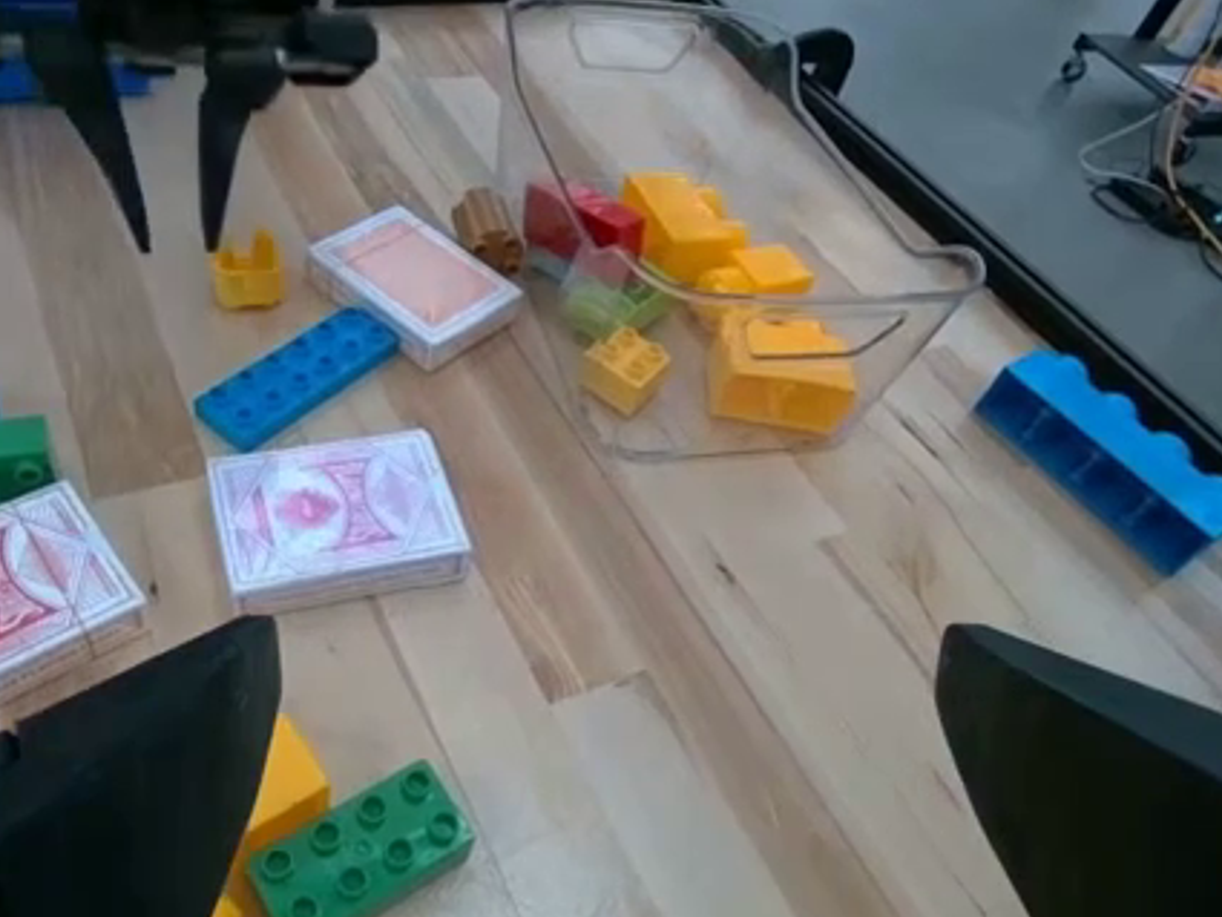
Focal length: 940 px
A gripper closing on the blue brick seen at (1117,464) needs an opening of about forty-seven millimetres.
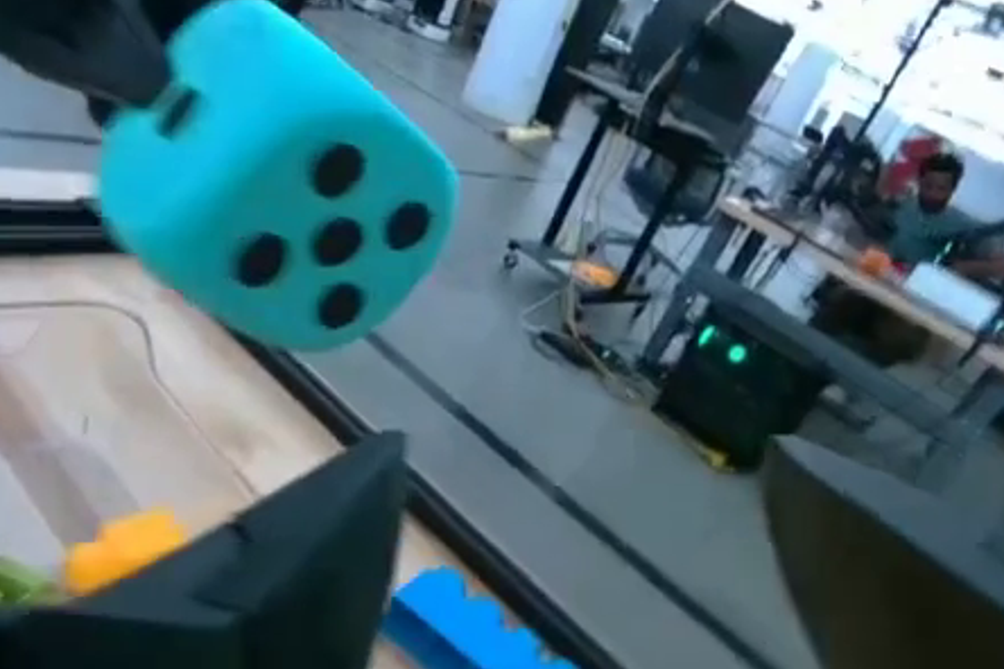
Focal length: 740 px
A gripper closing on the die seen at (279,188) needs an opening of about ninety-six millimetres.
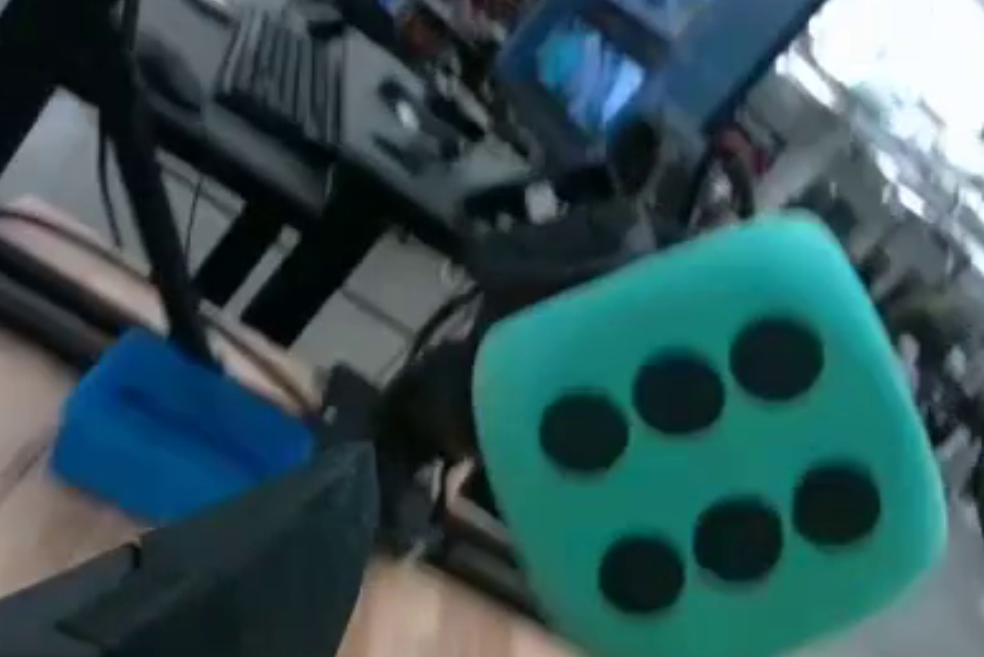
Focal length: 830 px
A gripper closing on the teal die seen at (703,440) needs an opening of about eighty-one millimetres.
